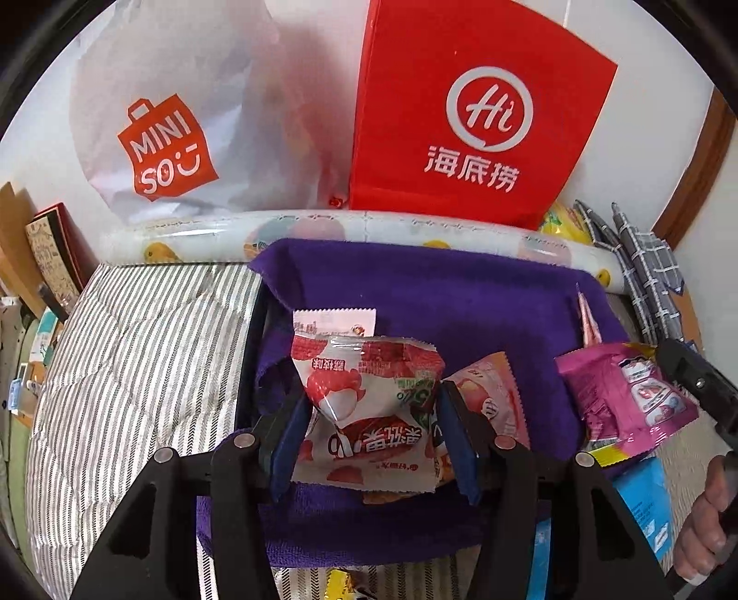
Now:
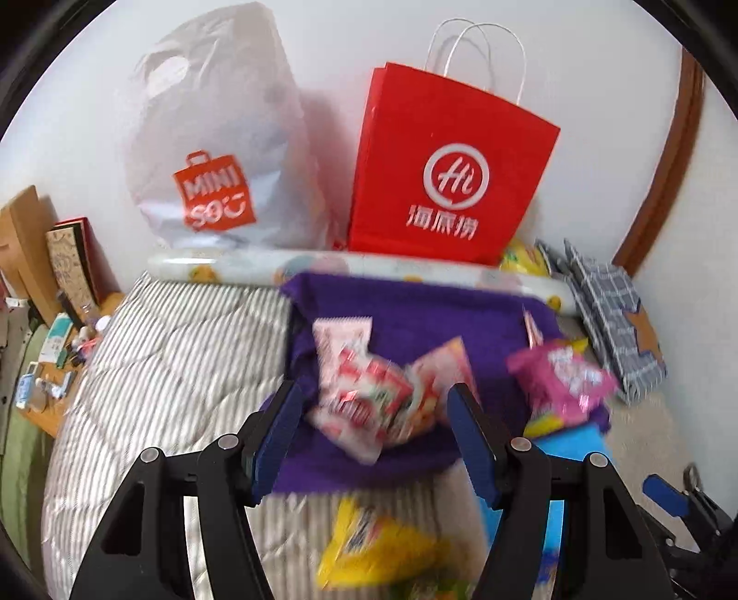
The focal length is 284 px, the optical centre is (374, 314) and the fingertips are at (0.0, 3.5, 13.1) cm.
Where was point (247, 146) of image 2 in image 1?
[196, 79]
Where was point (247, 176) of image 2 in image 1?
[199, 119]
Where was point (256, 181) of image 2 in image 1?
[210, 123]
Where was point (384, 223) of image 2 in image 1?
[395, 169]
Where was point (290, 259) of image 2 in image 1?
[265, 222]
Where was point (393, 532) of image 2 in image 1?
out of view
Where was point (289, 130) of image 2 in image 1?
[251, 45]
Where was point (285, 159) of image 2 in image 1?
[248, 87]
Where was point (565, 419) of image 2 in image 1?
[630, 450]
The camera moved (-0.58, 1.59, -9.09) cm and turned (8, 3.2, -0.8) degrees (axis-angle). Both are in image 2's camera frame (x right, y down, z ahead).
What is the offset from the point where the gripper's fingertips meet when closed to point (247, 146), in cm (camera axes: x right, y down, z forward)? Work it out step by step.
In image 1: (196, 79)
Lens distortion: too large to triangulate
Depth by eye ≈ 22.1 cm
Right of the camera ≈ -12.4 cm
Down from the camera ≈ -16.3 cm
From the fingertips = (right, down, depth) - fingertips = (-12.4, -16.3, 22.1) - (0.0, 3.5, 13.1) = (-12.4, -19.8, 9.0) cm
If I closed now, would that point be between the fingertips? no
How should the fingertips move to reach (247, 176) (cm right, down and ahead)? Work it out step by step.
In image 1: (199, 119)
Lens distortion: too large to triangulate
Depth by eye ≈ 24.8 cm
Right of the camera ≈ -13.1 cm
Down from the camera ≈ -14.3 cm
From the fingertips = (right, down, depth) - fingertips = (-13.1, -14.3, 24.8) - (0.0, 3.5, 13.1) = (-13.1, -17.8, 11.7) cm
If I closed now, would that point be between the fingertips? no
